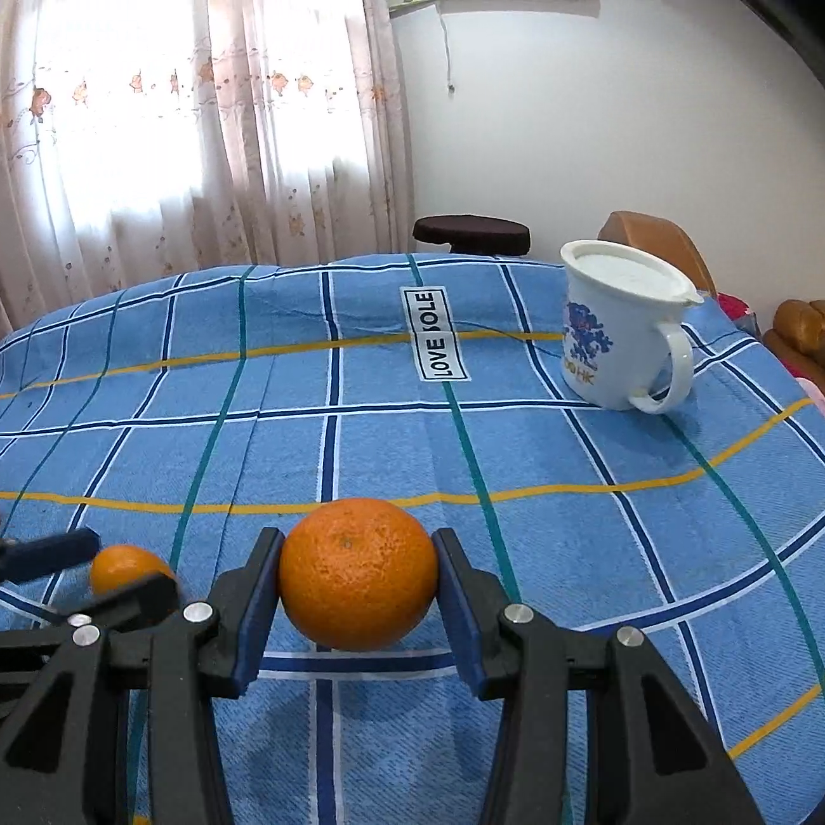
Distance of the smaller orange at (119, 565) from the lens? No need to be exact.
13 cm
For this image, determine the depth of the large orange at (358, 565). No need to be exact.
9 cm
How wide should I open the fingers to get around the large orange at (358, 565)? No need to be exact.
4 cm
